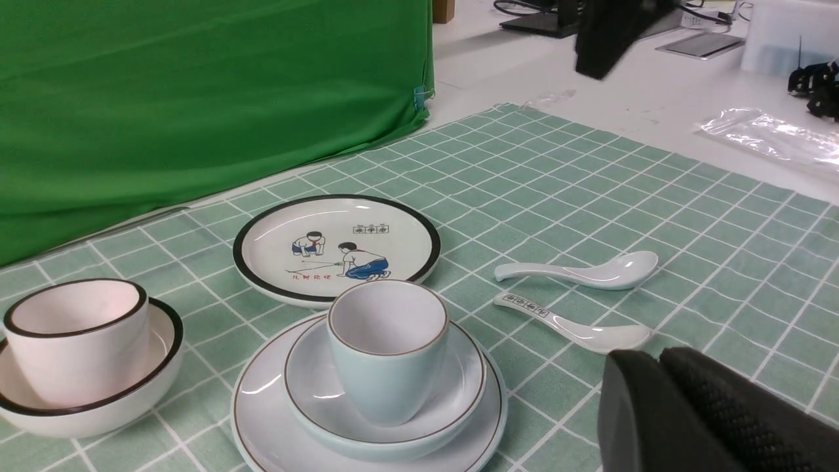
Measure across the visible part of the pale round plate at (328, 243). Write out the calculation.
Real size ≈ 19.0 cm
Edge pixels: (241, 274), (428, 220)
Size in pixels = √((428 − 241)² + (274 − 220)²) = 195 px
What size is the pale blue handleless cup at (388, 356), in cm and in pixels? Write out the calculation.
Real size ≈ 9.3 cm
Edge pixels: (388, 280), (388, 426)
Size in pixels = 426 − 280 = 146 px
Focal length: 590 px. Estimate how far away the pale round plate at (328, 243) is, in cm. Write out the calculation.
Distance from the camera = focal length × real size / size in pixels = 590 × 19.0 / 195 = 57.5 cm
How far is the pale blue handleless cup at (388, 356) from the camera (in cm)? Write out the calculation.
Distance from the camera = focal length × real size / size in pixels = 590 × 9.3 / 146 = 37.6 cm
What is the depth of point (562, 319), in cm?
49.5
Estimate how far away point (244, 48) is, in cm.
64.2
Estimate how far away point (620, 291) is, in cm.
54.8
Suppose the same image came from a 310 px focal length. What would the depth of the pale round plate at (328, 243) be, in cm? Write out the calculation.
Distance from the camera = focal length × real size / size in pixels = 310 × 19.0 / 195 = 30.2 cm
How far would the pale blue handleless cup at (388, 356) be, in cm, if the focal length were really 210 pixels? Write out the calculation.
Distance from the camera = focal length × real size / size in pixels = 210 × 9.3 / 146 = 13.4 cm
